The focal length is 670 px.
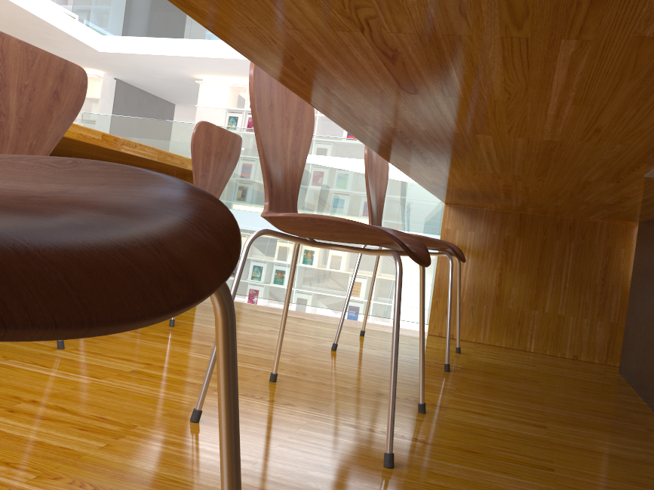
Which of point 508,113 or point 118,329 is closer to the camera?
point 118,329

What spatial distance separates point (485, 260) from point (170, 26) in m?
6.95

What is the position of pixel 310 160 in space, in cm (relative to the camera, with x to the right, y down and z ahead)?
(-8, -38, 300)

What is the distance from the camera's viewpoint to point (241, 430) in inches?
47.7

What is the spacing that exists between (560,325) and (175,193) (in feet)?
8.35

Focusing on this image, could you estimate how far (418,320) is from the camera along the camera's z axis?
2908mm

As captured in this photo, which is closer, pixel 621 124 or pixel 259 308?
pixel 621 124

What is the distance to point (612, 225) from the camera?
8.71 ft

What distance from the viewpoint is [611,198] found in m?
1.76

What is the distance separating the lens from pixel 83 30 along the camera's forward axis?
8345 mm

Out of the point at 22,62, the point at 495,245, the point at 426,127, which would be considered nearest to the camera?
the point at 426,127

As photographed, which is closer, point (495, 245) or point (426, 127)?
point (426, 127)

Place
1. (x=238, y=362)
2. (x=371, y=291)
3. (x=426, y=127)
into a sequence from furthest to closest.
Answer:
1. (x=371, y=291)
2. (x=238, y=362)
3. (x=426, y=127)

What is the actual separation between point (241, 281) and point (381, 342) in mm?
872

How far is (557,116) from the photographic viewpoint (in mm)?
847

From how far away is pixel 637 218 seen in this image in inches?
91.4

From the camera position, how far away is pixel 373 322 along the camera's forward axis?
9.07 metres

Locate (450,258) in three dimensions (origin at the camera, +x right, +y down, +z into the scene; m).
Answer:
(0.39, 0.04, 2.12)

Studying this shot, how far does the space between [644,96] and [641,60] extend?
13 centimetres

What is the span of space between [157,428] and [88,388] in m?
0.26

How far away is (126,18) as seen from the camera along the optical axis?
870cm

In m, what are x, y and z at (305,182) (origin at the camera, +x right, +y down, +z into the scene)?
(-0.10, -0.28, 3.01)

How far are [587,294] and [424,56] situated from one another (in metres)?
2.26
